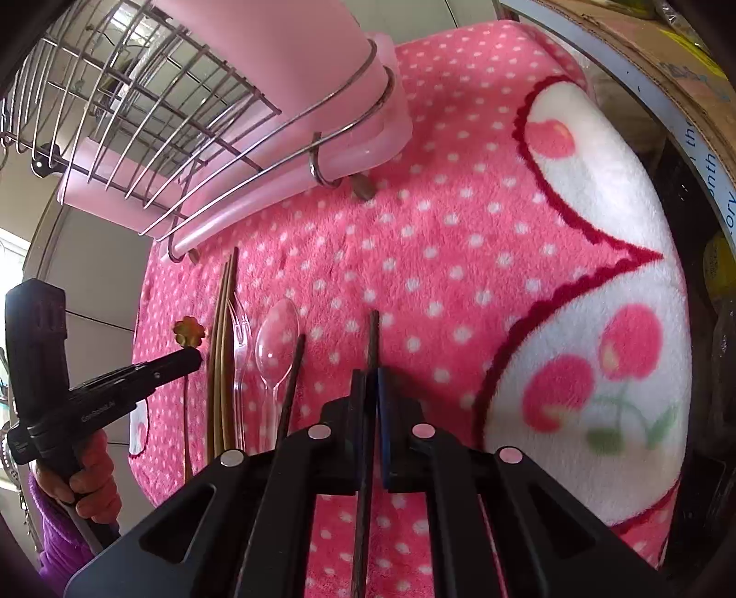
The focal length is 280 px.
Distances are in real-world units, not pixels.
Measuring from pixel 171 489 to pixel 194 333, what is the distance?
180 millimetres

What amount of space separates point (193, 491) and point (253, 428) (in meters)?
0.117

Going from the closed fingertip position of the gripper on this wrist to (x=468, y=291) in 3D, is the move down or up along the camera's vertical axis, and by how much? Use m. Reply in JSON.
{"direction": "up", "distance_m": 0.042}

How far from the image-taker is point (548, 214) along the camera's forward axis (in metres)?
0.106

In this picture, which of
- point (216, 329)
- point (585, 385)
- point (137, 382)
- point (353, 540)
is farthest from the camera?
point (216, 329)

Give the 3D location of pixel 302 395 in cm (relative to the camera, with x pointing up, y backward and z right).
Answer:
(-5.0, -14.4, -3.6)

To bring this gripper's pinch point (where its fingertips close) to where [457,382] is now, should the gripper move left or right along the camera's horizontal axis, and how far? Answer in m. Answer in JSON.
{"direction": "right", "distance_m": 0.035}

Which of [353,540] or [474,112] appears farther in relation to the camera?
[474,112]

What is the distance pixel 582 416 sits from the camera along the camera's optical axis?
82mm

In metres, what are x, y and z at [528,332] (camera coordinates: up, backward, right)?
(-0.011, -0.099, 0.062)

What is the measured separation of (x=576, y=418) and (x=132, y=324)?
102.2cm

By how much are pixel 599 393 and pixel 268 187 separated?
7.64 inches

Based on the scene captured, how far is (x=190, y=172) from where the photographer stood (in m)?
0.222

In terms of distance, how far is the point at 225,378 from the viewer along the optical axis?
0.167m

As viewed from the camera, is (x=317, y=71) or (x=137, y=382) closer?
(x=317, y=71)

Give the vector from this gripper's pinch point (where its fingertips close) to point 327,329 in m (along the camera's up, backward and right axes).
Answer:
(0.023, -0.016, -0.023)

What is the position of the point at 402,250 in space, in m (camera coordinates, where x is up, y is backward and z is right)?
(0.026, -0.137, 0.016)

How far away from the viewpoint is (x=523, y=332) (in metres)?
0.100

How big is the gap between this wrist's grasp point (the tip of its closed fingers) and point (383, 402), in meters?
0.035

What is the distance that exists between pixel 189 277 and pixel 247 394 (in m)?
0.153

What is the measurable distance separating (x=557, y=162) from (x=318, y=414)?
180 millimetres

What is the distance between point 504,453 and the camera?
2.61 inches

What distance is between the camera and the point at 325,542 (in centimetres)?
11.4

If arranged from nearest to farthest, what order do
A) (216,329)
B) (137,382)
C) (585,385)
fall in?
(585,385), (137,382), (216,329)

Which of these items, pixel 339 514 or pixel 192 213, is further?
pixel 192 213

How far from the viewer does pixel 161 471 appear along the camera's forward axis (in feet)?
0.661

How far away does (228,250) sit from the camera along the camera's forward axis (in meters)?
0.214
